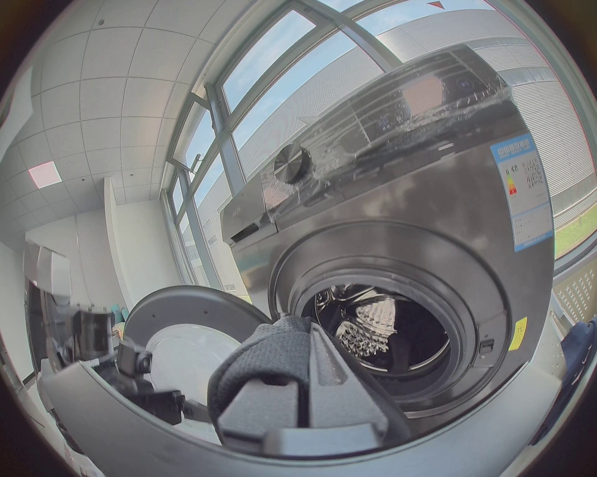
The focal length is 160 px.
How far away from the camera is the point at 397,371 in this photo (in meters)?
0.264

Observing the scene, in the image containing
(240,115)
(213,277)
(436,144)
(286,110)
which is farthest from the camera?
(213,277)

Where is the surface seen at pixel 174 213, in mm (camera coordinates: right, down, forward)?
(-2929, -574, 3185)

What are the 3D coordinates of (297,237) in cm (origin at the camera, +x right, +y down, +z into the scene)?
(-0.3, -0.2, 26.1)

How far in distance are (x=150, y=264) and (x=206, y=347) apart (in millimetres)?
3697

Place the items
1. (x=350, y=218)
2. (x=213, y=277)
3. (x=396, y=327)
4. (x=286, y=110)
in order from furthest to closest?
(x=213, y=277) → (x=286, y=110) → (x=396, y=327) → (x=350, y=218)

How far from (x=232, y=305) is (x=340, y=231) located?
269 millimetres

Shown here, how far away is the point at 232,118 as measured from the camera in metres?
1.378

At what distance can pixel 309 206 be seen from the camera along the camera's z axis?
0.227 m

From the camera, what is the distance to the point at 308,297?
0.282m

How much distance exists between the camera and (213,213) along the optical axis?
2034 millimetres

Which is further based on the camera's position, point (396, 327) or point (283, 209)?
point (396, 327)

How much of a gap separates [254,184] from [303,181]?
0.123 meters

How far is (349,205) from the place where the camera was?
0.194m

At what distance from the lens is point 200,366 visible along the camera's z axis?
245 mm

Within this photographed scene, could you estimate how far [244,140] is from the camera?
140.2 centimetres

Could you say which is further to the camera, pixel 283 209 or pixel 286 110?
pixel 286 110

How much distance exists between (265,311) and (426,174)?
427 millimetres

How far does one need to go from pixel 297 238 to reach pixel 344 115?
0.191 meters

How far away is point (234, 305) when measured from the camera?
31.7 cm

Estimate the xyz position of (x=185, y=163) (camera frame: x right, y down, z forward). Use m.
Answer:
(-1.994, -1.311, 2.305)
